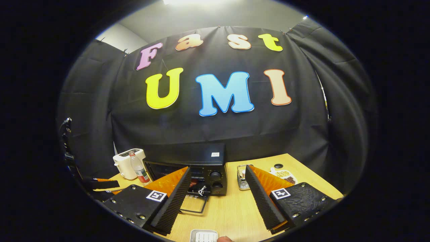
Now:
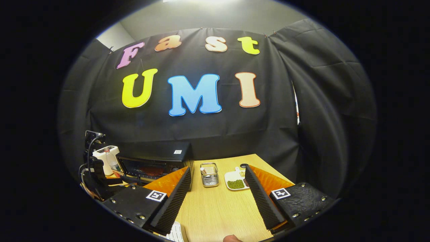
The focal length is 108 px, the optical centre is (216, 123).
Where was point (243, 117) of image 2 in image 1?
[276, 116]
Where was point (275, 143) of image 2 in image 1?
[306, 142]
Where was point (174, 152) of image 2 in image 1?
[211, 154]
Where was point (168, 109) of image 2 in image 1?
[198, 109]
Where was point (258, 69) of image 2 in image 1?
[285, 66]
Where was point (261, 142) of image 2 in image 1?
[292, 141]
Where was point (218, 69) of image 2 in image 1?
[246, 66]
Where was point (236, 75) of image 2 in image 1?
[265, 72]
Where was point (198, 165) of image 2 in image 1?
[233, 167]
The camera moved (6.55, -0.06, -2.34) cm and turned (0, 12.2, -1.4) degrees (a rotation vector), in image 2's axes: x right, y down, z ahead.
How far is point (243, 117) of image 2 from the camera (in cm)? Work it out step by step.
In image 1: (276, 116)
Lens distortion: too large to triangulate
Estimated depth: about 70.1 cm
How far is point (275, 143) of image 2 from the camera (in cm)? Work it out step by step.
In image 1: (306, 142)
Lens distortion: too large to triangulate
Estimated depth: about 71.4 cm
